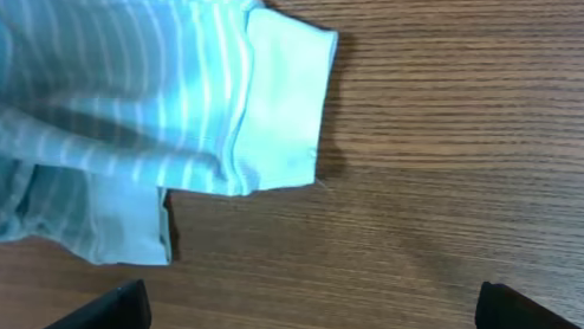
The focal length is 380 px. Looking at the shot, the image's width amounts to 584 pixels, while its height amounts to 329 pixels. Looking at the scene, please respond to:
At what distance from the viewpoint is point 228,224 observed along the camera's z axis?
18.7cm

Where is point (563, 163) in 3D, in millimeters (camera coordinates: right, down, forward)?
(104, 0, 138)

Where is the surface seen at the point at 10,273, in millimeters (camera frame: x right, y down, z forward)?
(-166, 64, 239)

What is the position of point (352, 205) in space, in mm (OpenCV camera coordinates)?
(27, 18, 167)

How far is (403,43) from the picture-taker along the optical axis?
0.472 feet

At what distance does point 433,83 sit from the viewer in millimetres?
144

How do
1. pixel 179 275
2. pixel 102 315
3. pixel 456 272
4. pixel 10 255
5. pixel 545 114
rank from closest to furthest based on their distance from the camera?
pixel 102 315, pixel 545 114, pixel 456 272, pixel 179 275, pixel 10 255

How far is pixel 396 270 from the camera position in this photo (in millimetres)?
168

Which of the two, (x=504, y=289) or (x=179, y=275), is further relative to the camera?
(x=179, y=275)

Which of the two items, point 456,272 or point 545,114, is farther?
point 456,272

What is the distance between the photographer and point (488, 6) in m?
0.132

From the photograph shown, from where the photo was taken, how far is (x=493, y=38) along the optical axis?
0.440ft

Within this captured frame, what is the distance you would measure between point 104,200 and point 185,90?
0.233ft

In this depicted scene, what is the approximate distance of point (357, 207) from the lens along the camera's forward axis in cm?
16.6

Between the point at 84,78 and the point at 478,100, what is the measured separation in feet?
0.562

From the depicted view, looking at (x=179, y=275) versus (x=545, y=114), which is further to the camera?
(x=179, y=275)

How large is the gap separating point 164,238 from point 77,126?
2.62 inches

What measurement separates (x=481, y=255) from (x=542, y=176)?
40mm

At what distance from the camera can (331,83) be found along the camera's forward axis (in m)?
0.156

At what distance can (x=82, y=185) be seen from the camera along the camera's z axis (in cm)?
19.5

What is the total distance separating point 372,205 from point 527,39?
0.285 feet

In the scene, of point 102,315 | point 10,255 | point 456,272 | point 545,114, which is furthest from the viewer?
point 10,255

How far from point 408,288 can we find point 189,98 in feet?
0.419
